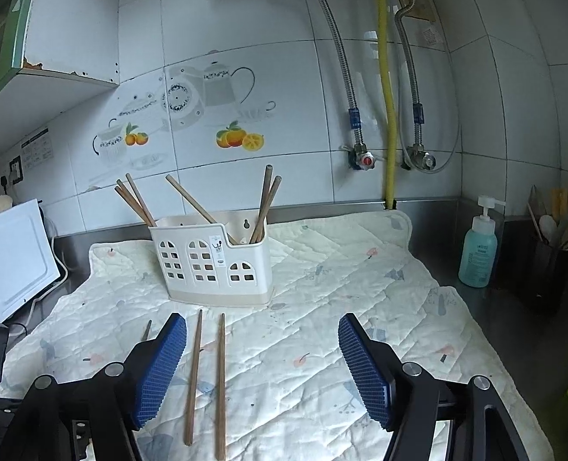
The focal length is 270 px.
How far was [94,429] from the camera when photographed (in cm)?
3.9

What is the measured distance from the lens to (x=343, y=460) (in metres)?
0.157

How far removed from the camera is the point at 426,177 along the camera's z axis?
53.0cm

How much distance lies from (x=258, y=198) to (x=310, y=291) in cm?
23.4

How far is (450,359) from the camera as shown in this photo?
0.243 m

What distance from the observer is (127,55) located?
45.1 cm

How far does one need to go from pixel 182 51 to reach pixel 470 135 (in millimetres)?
661

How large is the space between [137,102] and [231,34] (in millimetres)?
261

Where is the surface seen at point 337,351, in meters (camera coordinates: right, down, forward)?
(0.068, 0.145, 0.295)

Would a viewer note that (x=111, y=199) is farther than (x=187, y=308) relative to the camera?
Yes

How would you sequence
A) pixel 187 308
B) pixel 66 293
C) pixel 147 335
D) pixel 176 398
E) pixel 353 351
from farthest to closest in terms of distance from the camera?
1. pixel 66 293
2. pixel 187 308
3. pixel 147 335
4. pixel 176 398
5. pixel 353 351

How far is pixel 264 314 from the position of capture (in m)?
0.385

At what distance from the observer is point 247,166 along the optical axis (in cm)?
54.2

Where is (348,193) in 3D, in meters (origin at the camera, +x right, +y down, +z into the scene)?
(0.139, -0.081, 0.554)

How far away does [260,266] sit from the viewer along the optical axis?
1.284 ft

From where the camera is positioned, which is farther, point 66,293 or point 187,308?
point 66,293

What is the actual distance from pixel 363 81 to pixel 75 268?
916mm
